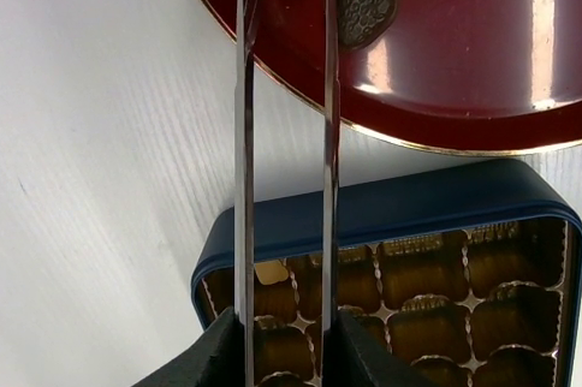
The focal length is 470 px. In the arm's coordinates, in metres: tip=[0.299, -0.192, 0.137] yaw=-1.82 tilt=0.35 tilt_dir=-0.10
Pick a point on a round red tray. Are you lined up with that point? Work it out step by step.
Round red tray: at (464, 60)
Where the gripper would land: (299, 179)
Offset right in the image ~ 0.076 m
Offset up in the image ~ 0.063 m
Image right, in the arm's axes = (cos(yaw), sin(yaw)) = (cos(-1.82), sin(-1.82)) = (-0.247, -0.969)
Image up, in the arm's axes = (-sin(yaw), cos(yaw)) = (0.969, -0.247)
Move = offset right * image right + offset up * image up = 0.076 * (-0.247, -0.969) + 0.063 * (0.969, -0.247) = (0.042, -0.089) m
Goal = tip + move = (0.299, -0.192) + (0.042, -0.089) = (0.341, -0.281) m
Length of the move = sqrt(0.042**2 + (-0.089)**2) = 0.098 m
Lined up (within 0.02 m)? 0.098 >= 0.02, so no
